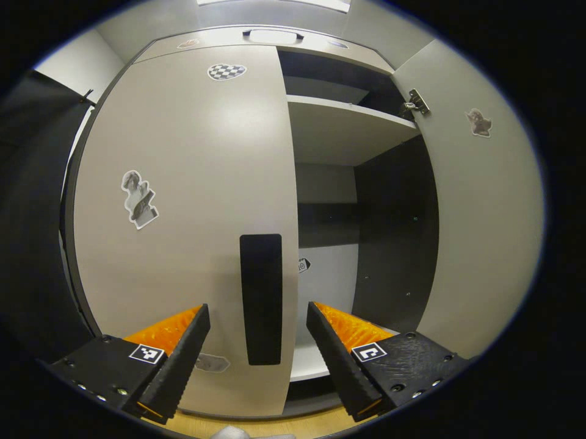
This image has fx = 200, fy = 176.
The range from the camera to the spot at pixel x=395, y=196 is 34.8 cm.
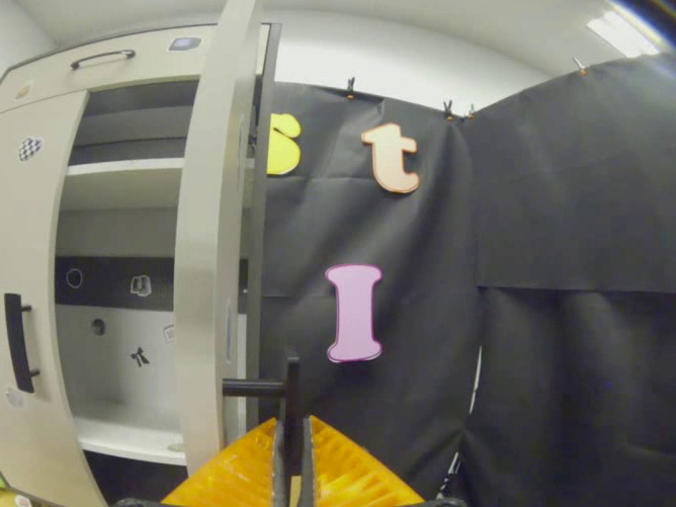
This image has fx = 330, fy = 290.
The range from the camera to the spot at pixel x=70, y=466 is 25.7 cm.
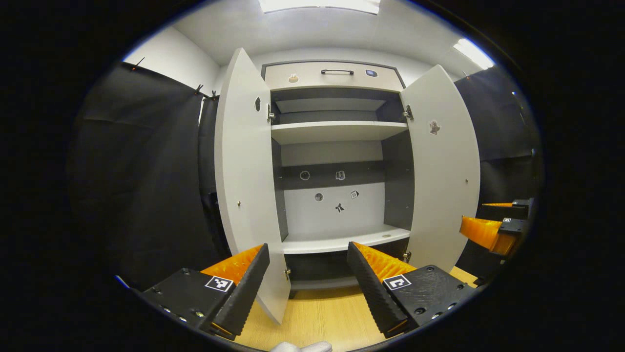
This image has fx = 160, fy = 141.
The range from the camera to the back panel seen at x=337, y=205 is 72.2 cm.
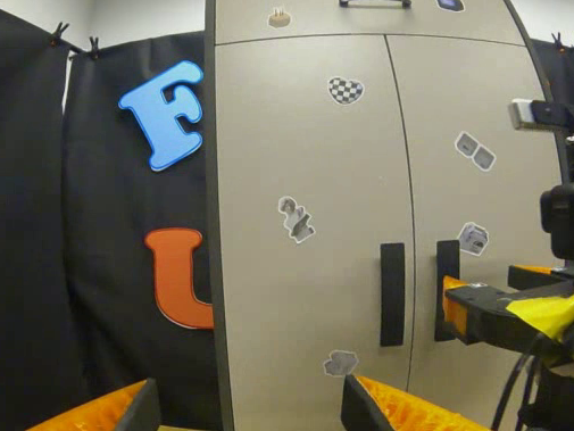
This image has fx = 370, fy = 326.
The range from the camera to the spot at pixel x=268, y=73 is 44.9 cm.
